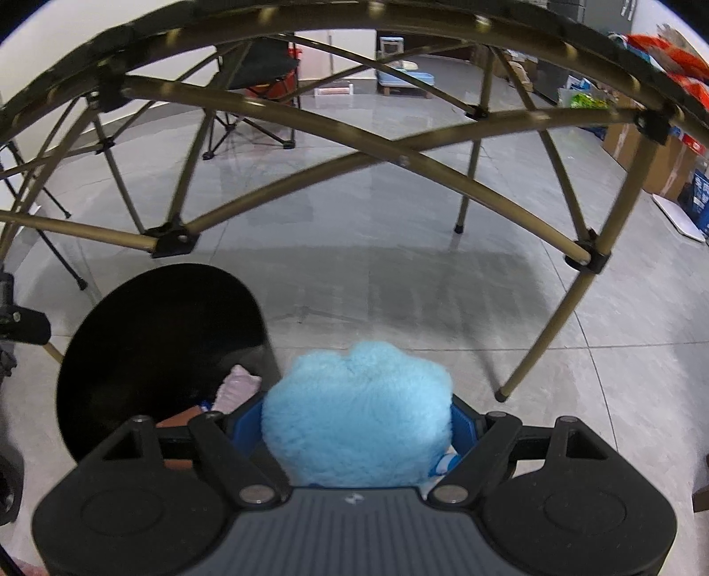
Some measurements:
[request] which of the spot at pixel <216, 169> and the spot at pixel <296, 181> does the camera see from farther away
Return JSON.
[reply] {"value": "spot at pixel <216, 169>"}
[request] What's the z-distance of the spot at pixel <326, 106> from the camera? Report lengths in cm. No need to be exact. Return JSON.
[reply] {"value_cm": 133}
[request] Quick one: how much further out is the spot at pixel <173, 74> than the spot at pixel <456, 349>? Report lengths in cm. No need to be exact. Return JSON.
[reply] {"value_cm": 72}
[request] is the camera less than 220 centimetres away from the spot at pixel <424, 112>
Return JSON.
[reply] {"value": true}
